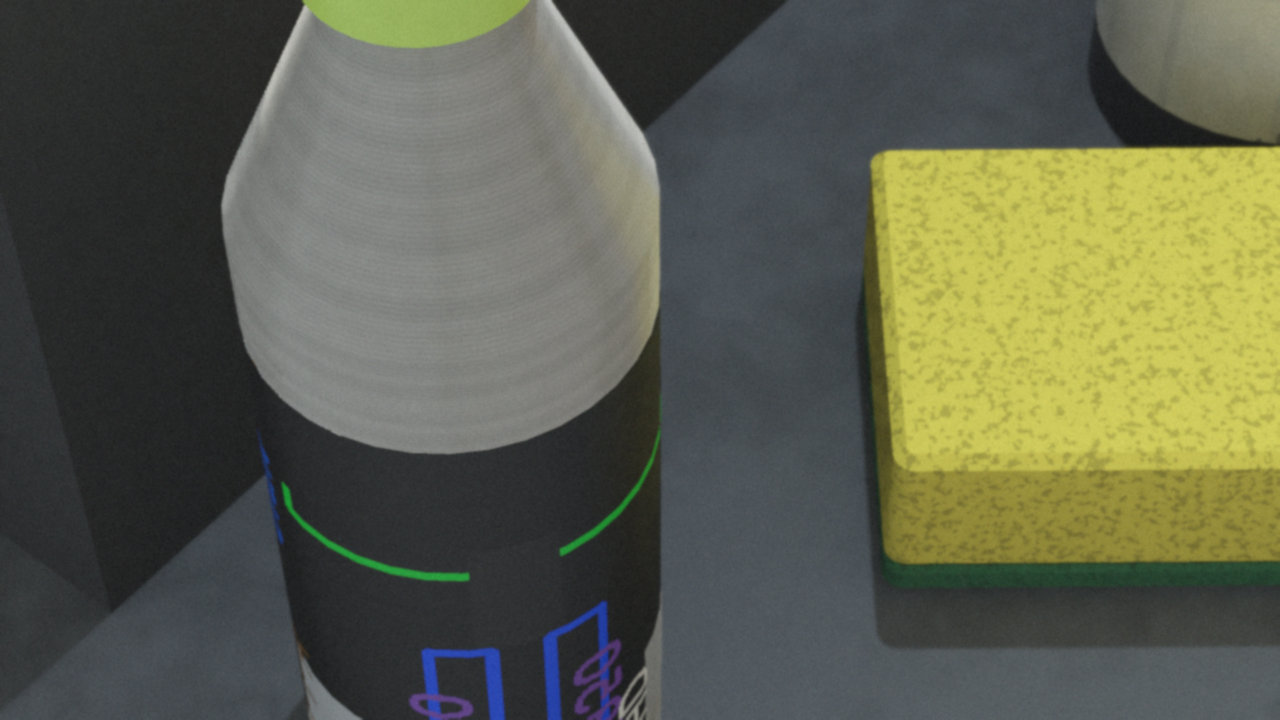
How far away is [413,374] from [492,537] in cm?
3.5

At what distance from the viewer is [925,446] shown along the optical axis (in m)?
0.450

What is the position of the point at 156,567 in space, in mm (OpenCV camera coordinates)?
(-81, 35, 477)

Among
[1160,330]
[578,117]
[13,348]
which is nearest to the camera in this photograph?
[578,117]

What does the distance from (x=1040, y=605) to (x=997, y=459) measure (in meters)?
0.036

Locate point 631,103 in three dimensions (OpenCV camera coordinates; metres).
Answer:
(-0.002, -0.048, 0.533)

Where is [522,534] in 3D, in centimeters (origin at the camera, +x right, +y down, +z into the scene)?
(-1.5, 2.3, 37.6)

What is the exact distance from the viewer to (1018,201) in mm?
483

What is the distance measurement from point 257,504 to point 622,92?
10.5cm

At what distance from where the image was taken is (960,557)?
46.7 centimetres

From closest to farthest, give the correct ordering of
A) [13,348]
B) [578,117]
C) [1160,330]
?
[578,117]
[13,348]
[1160,330]

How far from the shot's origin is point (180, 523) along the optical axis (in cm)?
47.7

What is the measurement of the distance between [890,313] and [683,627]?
0.062m

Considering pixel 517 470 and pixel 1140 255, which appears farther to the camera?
pixel 1140 255

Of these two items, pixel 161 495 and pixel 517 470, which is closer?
pixel 517 470

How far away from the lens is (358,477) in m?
0.368

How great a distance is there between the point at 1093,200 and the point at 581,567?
138mm

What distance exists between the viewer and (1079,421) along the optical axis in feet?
1.486

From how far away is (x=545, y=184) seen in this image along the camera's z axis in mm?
341

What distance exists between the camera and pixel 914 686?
463mm

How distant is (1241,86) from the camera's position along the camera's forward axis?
510 millimetres
